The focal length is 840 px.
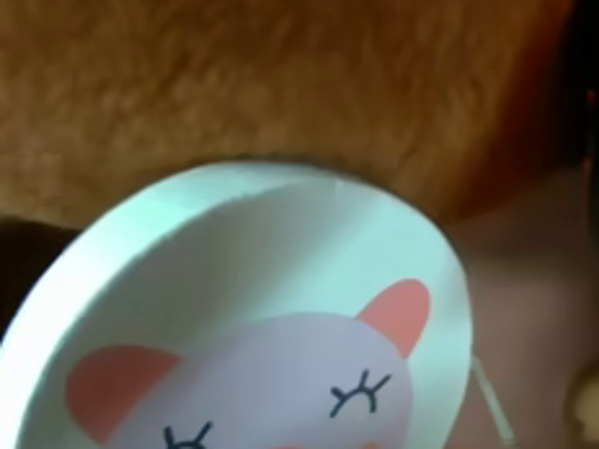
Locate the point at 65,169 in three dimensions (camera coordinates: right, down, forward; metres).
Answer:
(-0.020, -0.005, 0.078)

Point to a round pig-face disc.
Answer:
(236, 403)

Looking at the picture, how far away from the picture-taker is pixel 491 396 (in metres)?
0.129

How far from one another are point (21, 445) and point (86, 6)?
0.111 ft

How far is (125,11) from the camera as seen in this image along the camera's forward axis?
69 millimetres

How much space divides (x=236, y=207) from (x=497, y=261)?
7.4 centimetres

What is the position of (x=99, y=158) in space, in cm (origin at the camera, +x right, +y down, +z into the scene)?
(-1.7, -0.6, 7.6)

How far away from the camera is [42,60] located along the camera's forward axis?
0.233 feet

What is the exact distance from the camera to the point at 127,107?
0.073 m

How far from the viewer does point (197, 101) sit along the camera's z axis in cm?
7.3

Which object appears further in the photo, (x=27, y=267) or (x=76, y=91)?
(x=27, y=267)

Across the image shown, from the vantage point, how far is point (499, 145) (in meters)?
0.089

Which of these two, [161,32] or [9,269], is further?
[9,269]

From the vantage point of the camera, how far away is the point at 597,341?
123mm

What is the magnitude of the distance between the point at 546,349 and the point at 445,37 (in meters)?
0.067

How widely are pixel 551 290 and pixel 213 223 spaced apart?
0.078m

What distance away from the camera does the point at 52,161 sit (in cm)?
7.7

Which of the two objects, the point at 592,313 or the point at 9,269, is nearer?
the point at 592,313
